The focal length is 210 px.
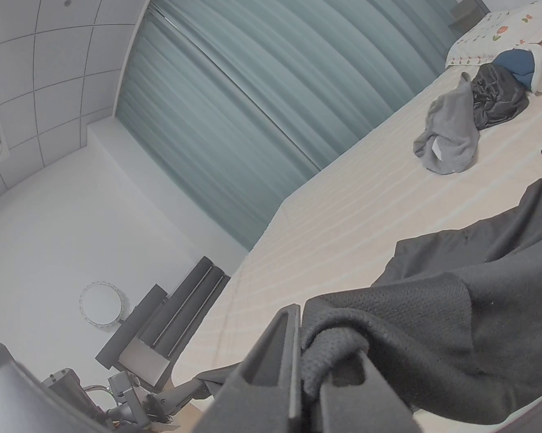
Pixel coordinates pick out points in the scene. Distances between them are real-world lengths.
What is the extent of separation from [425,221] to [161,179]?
2.933 metres

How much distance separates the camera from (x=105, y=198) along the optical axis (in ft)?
7.943

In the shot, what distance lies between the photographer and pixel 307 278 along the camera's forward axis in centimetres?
54.8

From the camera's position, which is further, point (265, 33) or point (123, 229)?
point (123, 229)

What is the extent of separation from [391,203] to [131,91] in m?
3.085

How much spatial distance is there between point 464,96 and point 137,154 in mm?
3222

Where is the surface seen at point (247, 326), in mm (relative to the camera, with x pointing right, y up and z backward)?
(-75, -331, -603)

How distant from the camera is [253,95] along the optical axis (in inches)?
63.76

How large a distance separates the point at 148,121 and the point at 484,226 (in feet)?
9.985

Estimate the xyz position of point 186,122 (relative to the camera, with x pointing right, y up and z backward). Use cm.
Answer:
(-93.8, 98.9, -207.7)

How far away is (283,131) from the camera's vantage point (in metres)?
1.713

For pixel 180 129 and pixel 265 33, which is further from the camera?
pixel 180 129

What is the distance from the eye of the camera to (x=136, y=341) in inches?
75.58

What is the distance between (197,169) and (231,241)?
3.449 feet

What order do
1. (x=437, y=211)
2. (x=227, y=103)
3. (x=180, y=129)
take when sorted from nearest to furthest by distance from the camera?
1. (x=437, y=211)
2. (x=227, y=103)
3. (x=180, y=129)

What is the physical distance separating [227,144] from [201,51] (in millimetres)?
926

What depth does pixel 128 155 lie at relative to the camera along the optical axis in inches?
97.15

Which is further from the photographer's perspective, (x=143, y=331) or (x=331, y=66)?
(x=143, y=331)

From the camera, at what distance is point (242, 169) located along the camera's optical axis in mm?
2128

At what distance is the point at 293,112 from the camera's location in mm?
1575

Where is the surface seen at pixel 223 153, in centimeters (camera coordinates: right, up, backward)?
(-50.6, 63.9, -211.5)

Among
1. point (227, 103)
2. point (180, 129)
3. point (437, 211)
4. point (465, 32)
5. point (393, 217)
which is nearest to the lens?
point (437, 211)

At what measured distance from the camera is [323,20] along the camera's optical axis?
1.070 m
